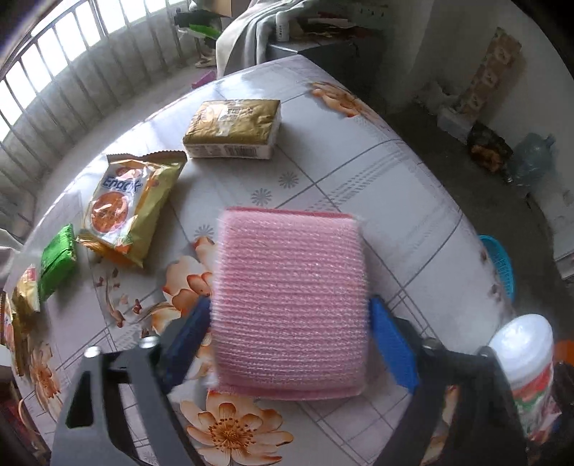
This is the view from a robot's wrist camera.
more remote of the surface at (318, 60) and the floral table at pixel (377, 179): The surface at (318, 60)
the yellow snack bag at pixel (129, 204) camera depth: 134 mm
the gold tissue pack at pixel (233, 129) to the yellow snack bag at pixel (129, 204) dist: 98 mm
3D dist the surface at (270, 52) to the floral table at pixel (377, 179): 555 mm
